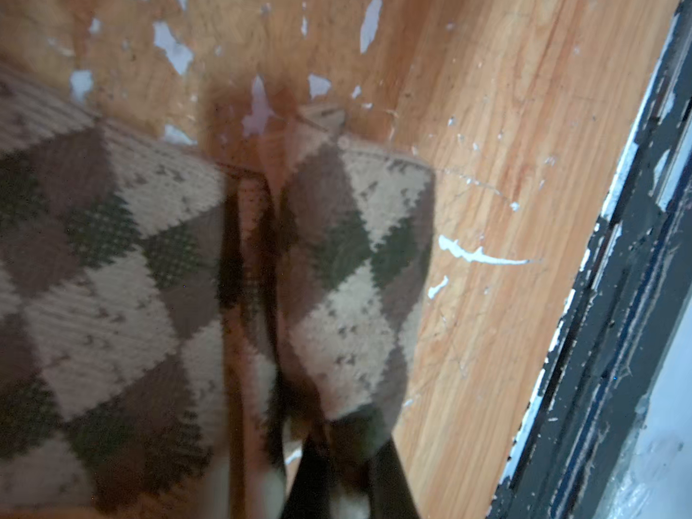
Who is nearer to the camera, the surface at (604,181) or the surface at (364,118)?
the surface at (364,118)
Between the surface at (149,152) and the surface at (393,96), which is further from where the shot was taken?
the surface at (393,96)
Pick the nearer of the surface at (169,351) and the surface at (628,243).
the surface at (169,351)
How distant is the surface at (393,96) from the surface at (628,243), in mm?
166 mm
